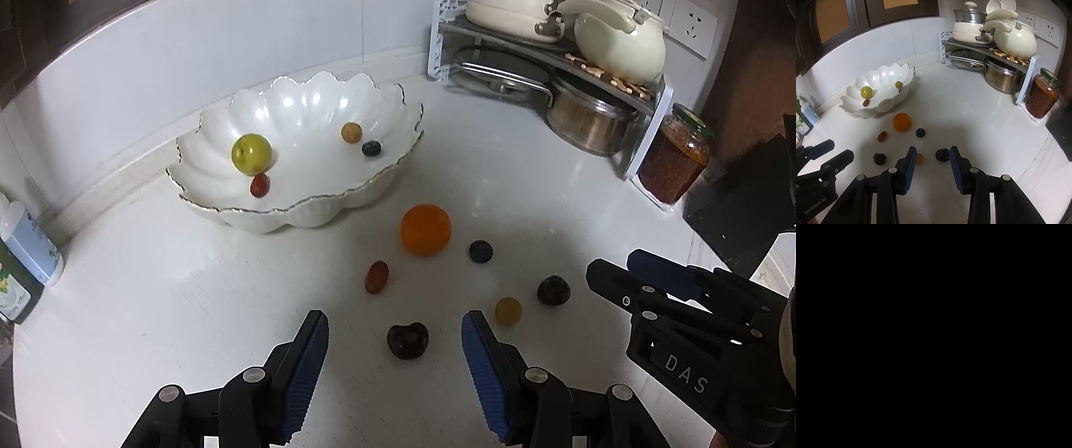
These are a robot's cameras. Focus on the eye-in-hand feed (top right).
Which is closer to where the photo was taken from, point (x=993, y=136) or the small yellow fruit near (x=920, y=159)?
The small yellow fruit near (x=920, y=159)
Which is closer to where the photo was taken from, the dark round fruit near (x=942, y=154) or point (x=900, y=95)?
The dark round fruit near (x=942, y=154)
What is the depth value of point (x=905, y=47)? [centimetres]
44.7 cm
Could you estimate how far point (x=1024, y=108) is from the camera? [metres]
0.275 m
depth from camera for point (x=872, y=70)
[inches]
16.2 in
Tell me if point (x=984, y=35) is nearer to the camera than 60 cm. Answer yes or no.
Yes
